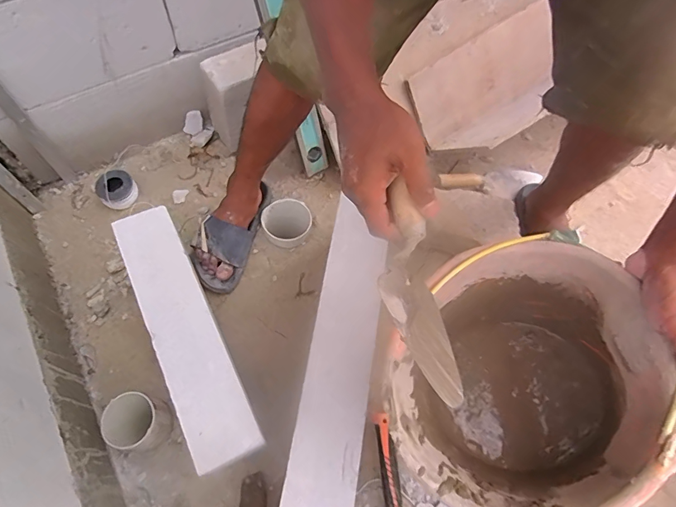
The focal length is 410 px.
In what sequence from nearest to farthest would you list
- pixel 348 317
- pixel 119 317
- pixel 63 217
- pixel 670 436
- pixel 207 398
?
pixel 670 436 < pixel 207 398 < pixel 348 317 < pixel 119 317 < pixel 63 217

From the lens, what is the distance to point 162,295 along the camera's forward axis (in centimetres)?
66.7

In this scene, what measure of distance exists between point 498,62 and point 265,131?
0.725m

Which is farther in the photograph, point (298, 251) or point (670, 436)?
point (298, 251)

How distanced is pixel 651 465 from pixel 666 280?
0.560ft

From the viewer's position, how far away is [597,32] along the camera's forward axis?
0.559 m

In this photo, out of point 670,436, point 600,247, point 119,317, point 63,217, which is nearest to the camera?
point 670,436

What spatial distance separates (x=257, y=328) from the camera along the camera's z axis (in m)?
0.875

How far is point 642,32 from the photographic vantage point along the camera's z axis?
1.765 feet

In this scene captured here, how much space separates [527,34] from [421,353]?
1.074 meters

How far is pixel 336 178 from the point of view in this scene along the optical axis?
3.452 ft

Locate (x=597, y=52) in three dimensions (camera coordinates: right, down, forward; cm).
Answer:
(33.8, -26.6, 58.0)

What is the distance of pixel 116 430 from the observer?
66.1 cm

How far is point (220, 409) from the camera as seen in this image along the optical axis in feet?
1.960

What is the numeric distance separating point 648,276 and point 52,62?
98.9 cm

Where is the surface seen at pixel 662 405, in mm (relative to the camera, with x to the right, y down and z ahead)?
(306, 145, 418)

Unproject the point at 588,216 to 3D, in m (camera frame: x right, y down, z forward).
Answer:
(0.627, -0.094, 1.105)

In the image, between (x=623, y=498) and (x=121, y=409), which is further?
(x=121, y=409)

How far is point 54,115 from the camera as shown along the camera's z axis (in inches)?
32.90

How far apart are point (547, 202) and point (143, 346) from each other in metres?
0.914

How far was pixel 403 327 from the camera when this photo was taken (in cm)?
39.3

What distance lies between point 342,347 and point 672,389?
15.47 inches

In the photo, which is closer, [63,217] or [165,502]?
[165,502]
